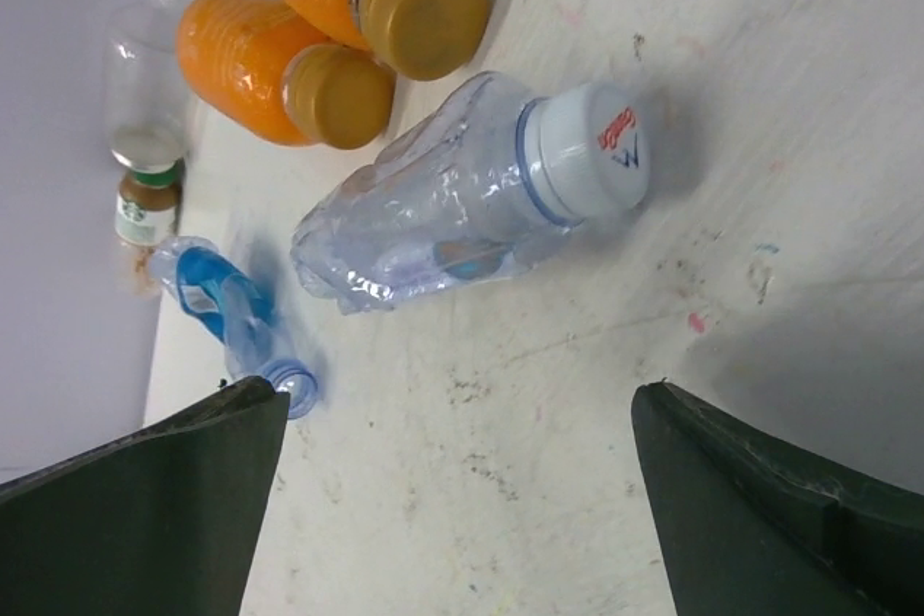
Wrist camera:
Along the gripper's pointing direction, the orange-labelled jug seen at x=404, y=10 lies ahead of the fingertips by twelve centimetres.
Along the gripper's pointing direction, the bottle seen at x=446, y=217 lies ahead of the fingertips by five centimetres.
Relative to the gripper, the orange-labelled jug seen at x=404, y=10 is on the left.
